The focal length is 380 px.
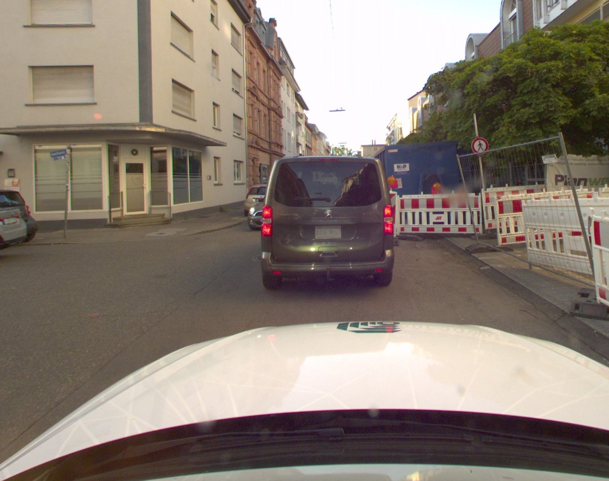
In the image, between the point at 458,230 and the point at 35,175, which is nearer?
the point at 458,230

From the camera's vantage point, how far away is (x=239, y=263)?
25.0ft

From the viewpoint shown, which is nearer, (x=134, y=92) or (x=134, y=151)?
(x=134, y=92)

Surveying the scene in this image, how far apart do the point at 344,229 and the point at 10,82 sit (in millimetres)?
14946

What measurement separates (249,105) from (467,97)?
19.7m

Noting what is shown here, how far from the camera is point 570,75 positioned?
7.19 m

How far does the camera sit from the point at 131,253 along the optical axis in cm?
956

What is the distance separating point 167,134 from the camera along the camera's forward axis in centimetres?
1480

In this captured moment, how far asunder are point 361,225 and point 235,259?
3590 millimetres

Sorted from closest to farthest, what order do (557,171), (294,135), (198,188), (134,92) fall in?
(557,171) → (134,92) → (198,188) → (294,135)

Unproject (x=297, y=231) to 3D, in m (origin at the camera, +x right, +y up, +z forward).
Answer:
(-0.06, 0.13, 5.19)

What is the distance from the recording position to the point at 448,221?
10953 mm

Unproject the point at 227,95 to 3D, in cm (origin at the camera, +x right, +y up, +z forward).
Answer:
(-436, 825, 2203)

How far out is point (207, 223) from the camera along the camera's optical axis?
15740 mm

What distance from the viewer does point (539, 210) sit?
17.7 feet

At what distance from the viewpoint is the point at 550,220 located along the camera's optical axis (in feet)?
17.0

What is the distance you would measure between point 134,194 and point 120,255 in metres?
7.09

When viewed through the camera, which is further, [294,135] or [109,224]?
[294,135]

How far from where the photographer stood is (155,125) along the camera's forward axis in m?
14.4

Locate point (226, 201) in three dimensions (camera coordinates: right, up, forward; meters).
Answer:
(-4.18, 2.23, 22.34)

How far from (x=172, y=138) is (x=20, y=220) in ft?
23.6

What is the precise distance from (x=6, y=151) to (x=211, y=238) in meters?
8.79

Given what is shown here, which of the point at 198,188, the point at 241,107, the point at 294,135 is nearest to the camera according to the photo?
the point at 198,188
